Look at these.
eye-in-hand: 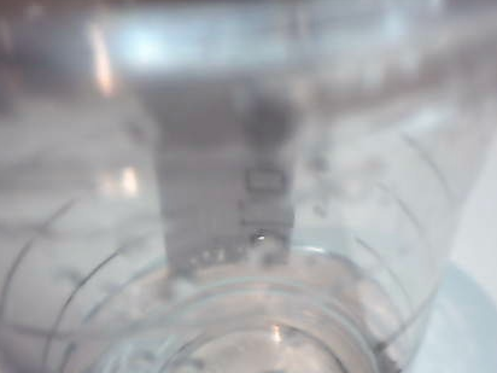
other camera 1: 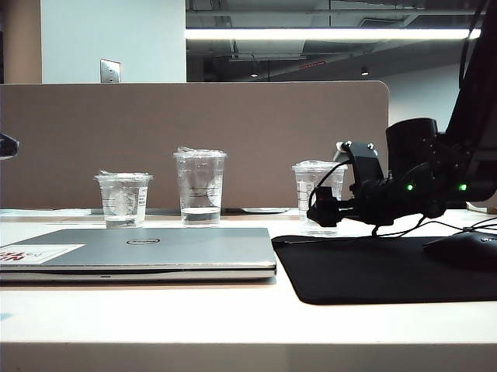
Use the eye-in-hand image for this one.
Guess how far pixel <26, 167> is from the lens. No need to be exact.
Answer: About 25 cm.
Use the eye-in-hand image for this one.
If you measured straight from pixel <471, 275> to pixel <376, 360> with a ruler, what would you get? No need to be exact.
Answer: About 5 cm.
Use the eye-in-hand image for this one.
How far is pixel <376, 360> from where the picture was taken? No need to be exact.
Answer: About 15 cm.
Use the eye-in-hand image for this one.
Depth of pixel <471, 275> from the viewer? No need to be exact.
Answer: About 18 cm.
